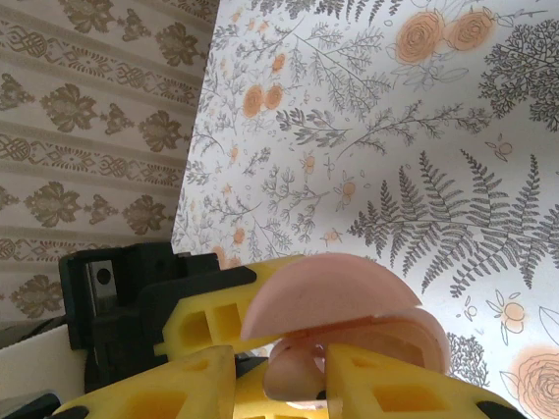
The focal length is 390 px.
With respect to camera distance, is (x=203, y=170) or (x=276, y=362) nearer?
(x=276, y=362)

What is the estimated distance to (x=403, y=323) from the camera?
0.091 m

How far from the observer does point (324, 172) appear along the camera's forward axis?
35.9cm

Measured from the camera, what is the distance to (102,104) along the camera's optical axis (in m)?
0.569

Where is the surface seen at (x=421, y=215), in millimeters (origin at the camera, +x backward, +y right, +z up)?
(-279, 103, -4)

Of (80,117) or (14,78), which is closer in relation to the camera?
(14,78)

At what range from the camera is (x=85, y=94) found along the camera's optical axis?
1.813 feet

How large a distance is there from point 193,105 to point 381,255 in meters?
0.473

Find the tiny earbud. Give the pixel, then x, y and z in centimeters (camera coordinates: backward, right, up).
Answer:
(287,374), at (-9.5, 0.2, -4.1)

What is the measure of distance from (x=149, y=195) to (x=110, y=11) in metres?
0.280

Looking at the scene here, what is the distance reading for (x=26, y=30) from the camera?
49.6 cm

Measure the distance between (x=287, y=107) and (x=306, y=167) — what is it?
77 millimetres

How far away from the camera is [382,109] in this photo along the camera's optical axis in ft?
1.039

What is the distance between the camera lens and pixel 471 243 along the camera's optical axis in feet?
0.821

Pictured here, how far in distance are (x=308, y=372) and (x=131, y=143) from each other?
1.918 feet

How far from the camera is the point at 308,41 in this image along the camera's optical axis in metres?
0.398

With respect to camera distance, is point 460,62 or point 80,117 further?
point 80,117

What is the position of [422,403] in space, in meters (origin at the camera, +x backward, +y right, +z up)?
(-0.070, 0.026, -0.036)
